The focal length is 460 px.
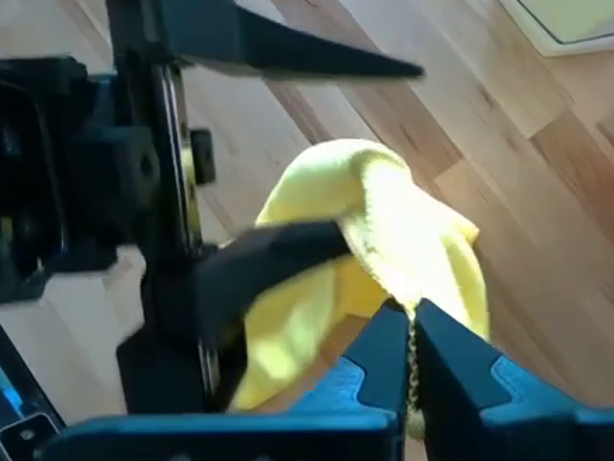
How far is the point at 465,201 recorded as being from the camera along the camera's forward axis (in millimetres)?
337

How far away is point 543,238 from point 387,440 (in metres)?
0.333

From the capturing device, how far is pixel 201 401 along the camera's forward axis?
0.143 meters

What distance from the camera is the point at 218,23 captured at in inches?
5.11

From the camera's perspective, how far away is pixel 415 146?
34.9 centimetres

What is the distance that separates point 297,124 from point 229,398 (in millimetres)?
267

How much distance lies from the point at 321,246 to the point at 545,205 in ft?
0.824

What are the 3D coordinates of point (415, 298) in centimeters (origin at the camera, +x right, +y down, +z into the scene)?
(2.5, 1.6, 10.2)

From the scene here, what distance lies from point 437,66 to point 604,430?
0.355 m

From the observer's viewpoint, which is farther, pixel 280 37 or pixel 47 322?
pixel 47 322

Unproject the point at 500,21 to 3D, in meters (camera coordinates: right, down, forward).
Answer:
(0.149, -0.161, 0.335)

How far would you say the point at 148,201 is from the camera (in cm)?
13.8

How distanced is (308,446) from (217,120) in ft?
1.257

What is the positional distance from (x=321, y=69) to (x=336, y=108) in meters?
0.226

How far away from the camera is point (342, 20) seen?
0.370 meters

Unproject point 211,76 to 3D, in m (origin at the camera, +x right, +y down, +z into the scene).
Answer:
(-0.079, -0.129, 0.398)

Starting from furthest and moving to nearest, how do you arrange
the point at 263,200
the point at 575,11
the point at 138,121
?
the point at 263,200 → the point at 575,11 → the point at 138,121

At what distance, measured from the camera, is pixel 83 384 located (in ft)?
1.365

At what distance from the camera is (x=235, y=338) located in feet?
0.507

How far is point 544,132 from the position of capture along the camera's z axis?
1.058ft

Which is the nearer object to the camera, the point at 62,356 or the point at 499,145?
the point at 499,145

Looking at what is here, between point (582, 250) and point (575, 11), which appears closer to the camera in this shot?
point (575, 11)

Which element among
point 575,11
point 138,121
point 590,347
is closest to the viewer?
point 138,121
